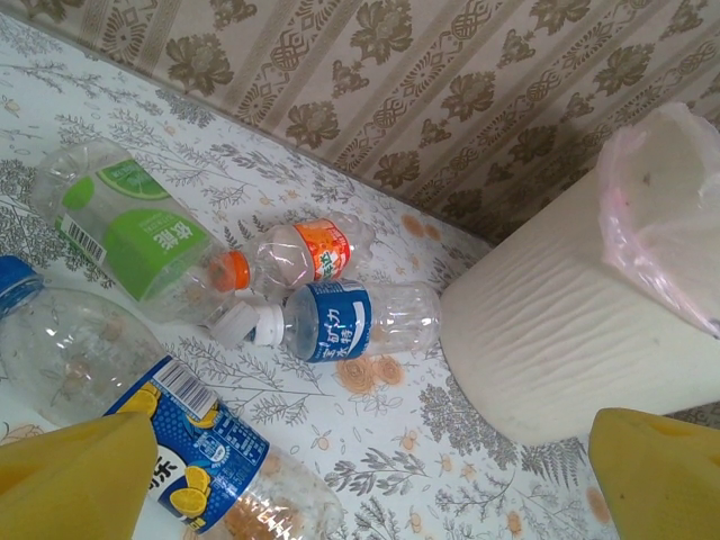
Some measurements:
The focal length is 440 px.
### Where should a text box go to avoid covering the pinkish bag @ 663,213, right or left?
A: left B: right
A

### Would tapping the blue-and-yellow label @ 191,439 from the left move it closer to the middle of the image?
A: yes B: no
A

